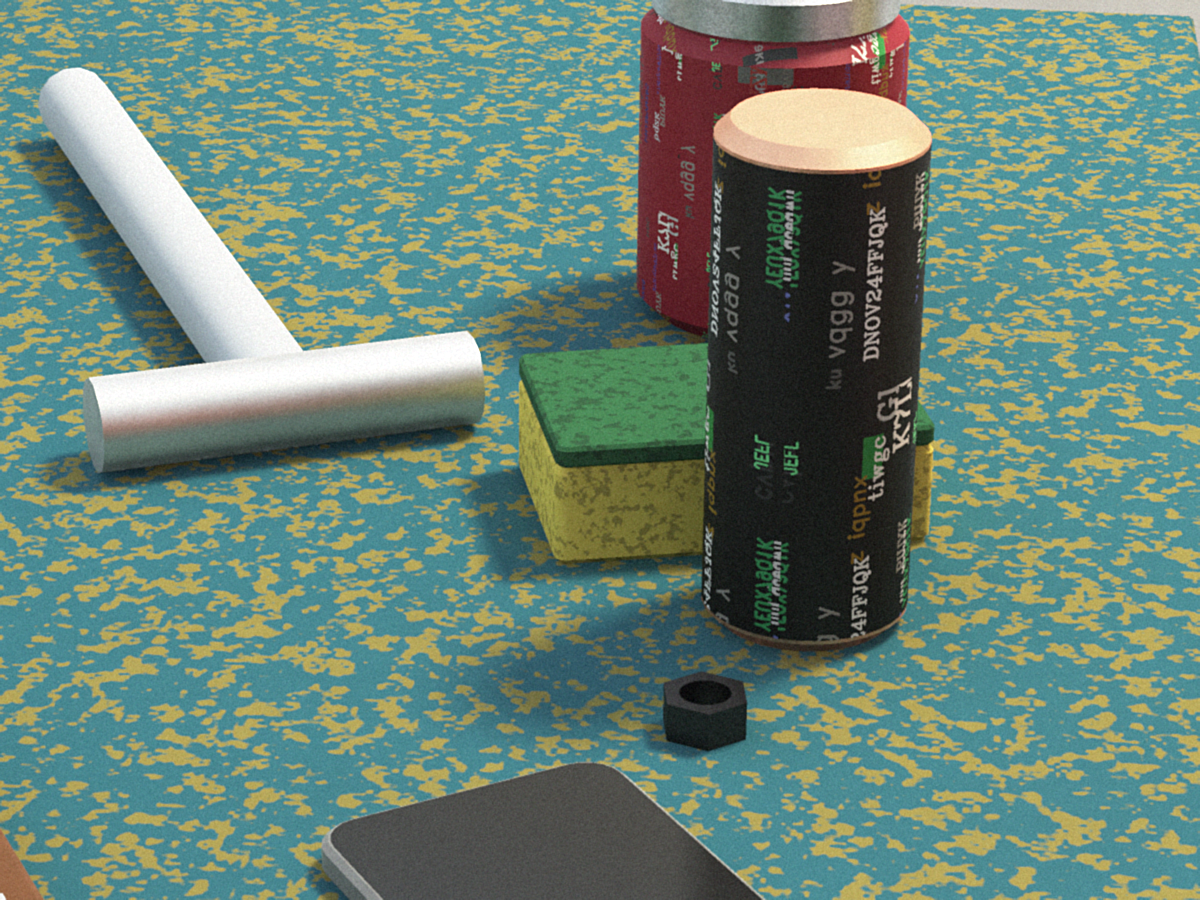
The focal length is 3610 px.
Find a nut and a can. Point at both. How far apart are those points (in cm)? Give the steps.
Nut: at (704, 711), depth ~ 86.0 cm
Can: at (813, 366), depth ~ 87.5 cm
Gap in the image plane ~ 8.7 cm
Depth gap = 87.5 - 86.0 = 1.5 cm
Straight-line distance = sqrt(gap in the image plane**2 + depth gap**2) = sqrt(8.7**2 + 1.5**2) = 8.8 cm
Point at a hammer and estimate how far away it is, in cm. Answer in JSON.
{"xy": [232, 327], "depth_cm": 104.2}
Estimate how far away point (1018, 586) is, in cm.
94.7
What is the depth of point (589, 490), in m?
0.946
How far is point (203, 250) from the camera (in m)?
1.093
